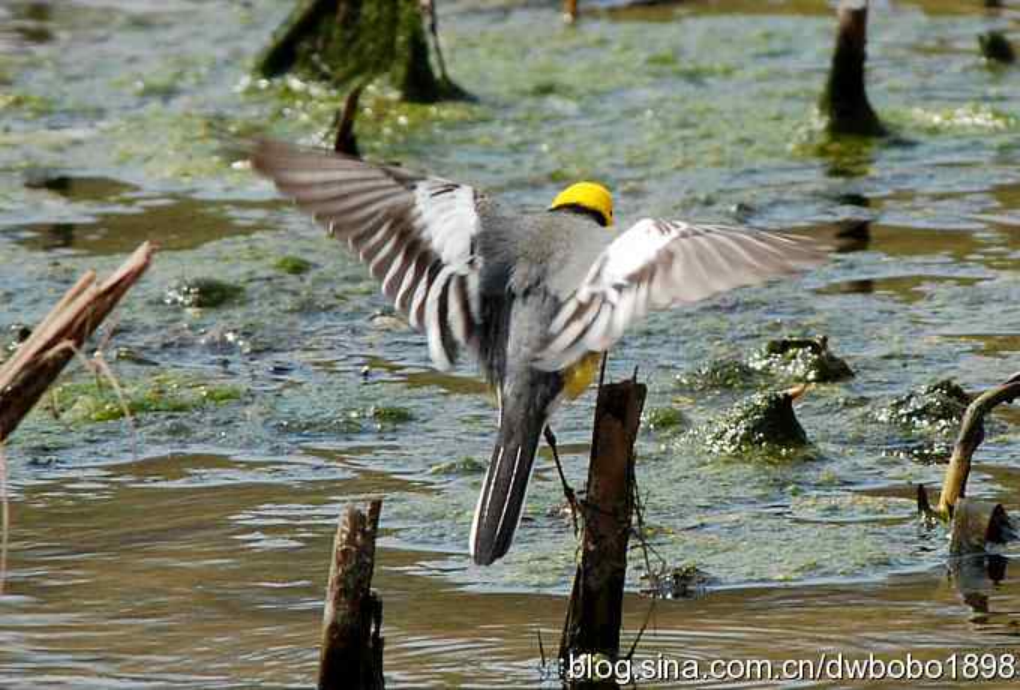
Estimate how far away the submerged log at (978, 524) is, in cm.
1254.7
